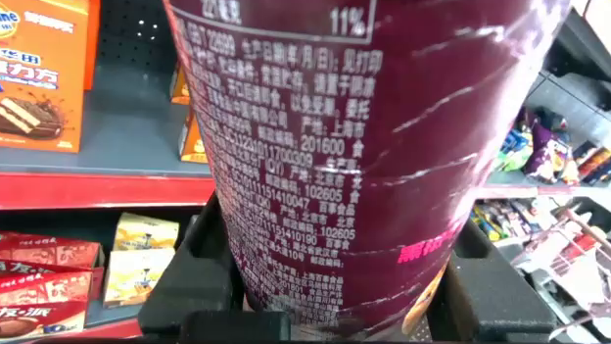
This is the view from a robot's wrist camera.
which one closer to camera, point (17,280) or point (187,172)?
point (187,172)
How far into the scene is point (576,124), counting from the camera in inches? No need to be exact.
54
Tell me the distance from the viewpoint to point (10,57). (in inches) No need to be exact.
12
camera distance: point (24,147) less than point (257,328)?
No
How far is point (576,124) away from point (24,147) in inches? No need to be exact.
70
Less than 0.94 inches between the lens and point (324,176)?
No
